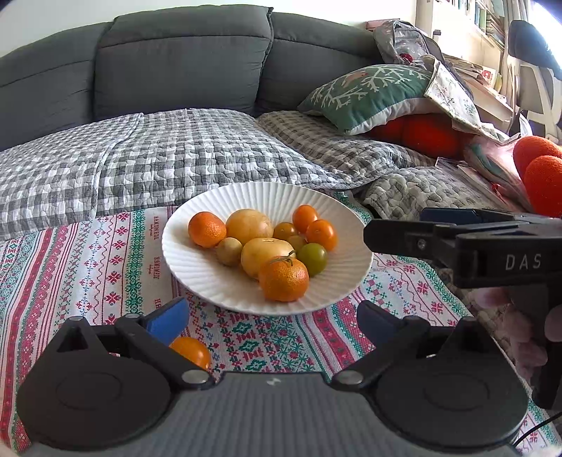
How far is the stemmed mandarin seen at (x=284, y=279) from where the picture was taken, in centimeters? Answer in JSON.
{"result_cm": 18.9}
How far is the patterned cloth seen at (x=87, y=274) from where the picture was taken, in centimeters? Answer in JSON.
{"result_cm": 23.1}
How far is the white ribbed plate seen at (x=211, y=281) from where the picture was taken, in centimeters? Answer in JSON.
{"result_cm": 21.7}
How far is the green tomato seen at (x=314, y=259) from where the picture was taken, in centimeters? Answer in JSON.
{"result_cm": 23.4}
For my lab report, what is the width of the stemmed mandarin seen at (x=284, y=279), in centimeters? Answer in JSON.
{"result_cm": 3.8}
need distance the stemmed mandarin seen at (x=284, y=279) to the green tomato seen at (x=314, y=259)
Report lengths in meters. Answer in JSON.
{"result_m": 0.055}
